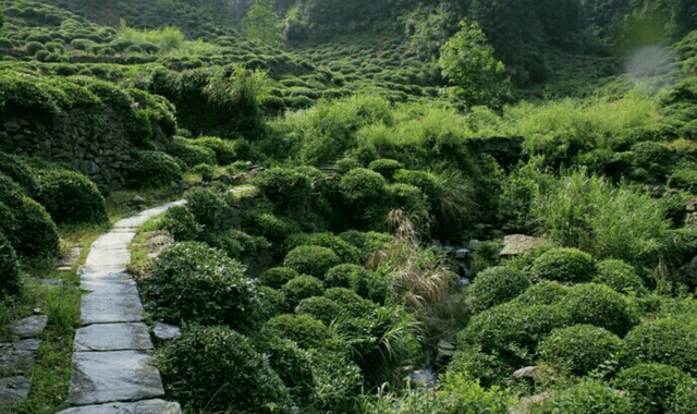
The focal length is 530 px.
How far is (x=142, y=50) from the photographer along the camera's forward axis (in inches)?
1184

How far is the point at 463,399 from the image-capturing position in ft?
18.5

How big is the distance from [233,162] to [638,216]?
29.3 ft

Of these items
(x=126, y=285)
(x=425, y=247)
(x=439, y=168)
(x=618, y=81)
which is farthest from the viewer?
(x=618, y=81)

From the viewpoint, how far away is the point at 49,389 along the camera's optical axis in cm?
352

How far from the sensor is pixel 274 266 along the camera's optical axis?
8.95 meters

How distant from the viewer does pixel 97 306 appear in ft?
15.5

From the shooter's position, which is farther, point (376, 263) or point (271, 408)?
point (376, 263)

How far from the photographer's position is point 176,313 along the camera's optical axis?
15.8 ft

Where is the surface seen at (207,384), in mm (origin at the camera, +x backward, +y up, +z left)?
(-4016, -1332, 1062)

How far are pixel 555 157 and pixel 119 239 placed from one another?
11719mm

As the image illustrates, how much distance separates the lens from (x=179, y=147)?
1182 centimetres

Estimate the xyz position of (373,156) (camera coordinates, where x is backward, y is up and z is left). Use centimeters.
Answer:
(-1317, 125, -61)

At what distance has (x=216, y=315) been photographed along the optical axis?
495 centimetres

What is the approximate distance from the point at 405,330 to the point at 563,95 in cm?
2985

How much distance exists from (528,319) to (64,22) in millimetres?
38450

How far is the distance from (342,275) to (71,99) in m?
5.60

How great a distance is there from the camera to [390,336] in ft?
23.0

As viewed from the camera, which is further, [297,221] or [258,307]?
[297,221]

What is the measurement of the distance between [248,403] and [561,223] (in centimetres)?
890

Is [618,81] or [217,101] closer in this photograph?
[217,101]

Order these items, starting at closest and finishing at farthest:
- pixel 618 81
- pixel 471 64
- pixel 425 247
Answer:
1. pixel 425 247
2. pixel 471 64
3. pixel 618 81

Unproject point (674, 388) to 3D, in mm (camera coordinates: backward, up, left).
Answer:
(-5969, -2029, -3650)
